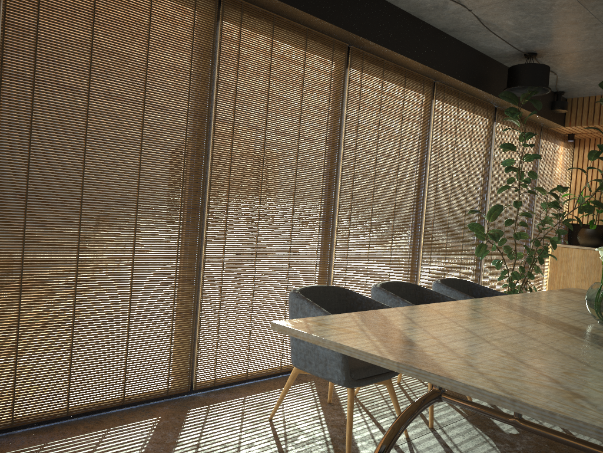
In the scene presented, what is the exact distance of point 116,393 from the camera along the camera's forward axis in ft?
11.8

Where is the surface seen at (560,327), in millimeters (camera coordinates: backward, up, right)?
(-2980, -573, 1477)

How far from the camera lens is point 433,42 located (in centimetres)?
543

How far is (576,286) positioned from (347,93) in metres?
5.52

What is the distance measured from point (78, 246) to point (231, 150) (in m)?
1.36

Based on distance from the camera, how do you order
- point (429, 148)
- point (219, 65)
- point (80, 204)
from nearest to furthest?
point (80, 204) < point (219, 65) < point (429, 148)

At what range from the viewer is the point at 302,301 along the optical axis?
346 cm

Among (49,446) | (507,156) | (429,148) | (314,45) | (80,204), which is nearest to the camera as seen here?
(49,446)

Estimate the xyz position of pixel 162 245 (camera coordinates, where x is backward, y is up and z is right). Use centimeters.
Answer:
(-375, -13, -100)

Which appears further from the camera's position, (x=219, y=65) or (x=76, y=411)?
(x=219, y=65)

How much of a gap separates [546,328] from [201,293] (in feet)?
7.86

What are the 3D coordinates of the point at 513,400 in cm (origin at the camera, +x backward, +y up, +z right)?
(-165, -55, 67)

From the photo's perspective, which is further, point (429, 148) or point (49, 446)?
point (429, 148)

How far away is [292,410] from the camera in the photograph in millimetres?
3872

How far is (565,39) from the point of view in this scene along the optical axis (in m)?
5.50

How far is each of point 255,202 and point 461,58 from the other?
10.3ft

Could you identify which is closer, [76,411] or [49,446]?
[49,446]

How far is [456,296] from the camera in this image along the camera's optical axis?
15.1 feet

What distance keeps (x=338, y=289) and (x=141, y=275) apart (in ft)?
4.66

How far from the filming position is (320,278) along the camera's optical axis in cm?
488

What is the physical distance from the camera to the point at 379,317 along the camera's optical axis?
113 inches

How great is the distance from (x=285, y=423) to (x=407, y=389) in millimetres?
1408

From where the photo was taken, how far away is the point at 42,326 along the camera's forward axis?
3232 mm
